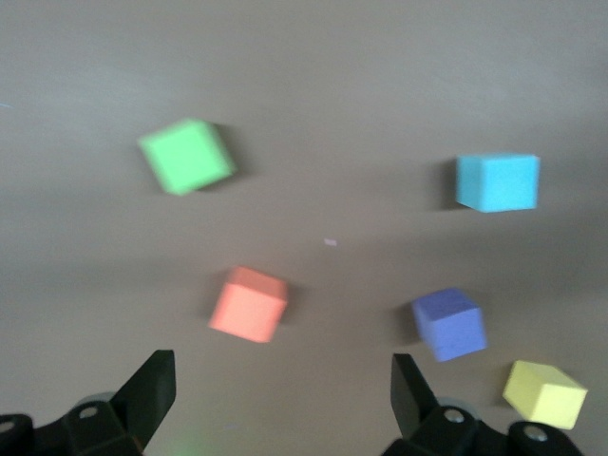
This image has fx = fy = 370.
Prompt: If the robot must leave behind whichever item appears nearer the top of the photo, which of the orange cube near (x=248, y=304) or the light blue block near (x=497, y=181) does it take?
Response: the orange cube

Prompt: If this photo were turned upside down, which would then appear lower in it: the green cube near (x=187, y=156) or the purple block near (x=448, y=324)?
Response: the green cube

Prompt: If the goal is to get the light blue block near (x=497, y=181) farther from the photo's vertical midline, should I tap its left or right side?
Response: left

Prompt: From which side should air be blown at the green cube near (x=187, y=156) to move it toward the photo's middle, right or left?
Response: left

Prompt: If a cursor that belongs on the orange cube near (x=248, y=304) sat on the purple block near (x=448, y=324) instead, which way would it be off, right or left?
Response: right

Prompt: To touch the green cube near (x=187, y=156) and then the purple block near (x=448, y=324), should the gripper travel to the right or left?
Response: right

